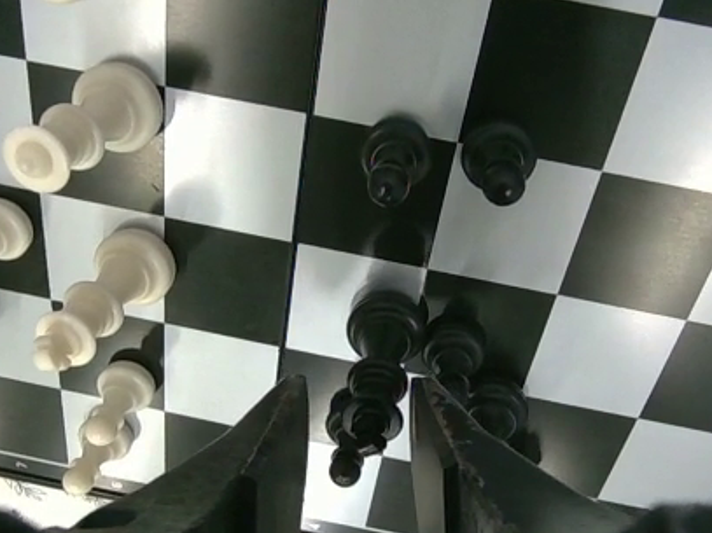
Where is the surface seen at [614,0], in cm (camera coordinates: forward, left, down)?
(13.2, -4.9, -5.0)

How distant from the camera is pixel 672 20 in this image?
0.132 m

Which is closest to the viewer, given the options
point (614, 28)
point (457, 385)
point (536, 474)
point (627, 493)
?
point (536, 474)

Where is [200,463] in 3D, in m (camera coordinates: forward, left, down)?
(0.094, 0.022, 0.028)

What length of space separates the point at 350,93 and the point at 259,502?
91 millimetres

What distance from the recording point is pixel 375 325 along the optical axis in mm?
164

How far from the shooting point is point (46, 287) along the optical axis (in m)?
0.182

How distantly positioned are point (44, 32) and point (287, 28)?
53 millimetres

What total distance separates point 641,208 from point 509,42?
4.7 centimetres

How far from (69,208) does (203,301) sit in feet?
0.130

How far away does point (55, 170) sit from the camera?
122 mm

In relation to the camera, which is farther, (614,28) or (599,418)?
(599,418)

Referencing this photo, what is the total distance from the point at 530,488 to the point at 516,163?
0.234 feet

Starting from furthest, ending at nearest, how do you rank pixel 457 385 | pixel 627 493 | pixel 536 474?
pixel 627 493 → pixel 457 385 → pixel 536 474

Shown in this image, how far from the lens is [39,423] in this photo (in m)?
0.207

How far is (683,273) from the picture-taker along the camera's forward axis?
15.6 centimetres

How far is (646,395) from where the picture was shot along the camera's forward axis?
174mm

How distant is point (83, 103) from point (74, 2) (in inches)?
0.87

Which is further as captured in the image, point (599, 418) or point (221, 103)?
point (599, 418)

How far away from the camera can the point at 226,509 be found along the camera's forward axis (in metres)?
0.077

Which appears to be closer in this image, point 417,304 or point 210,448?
point 210,448

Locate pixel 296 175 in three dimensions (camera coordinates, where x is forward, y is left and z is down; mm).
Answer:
(158, 13, -20)

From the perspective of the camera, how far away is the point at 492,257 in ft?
0.527
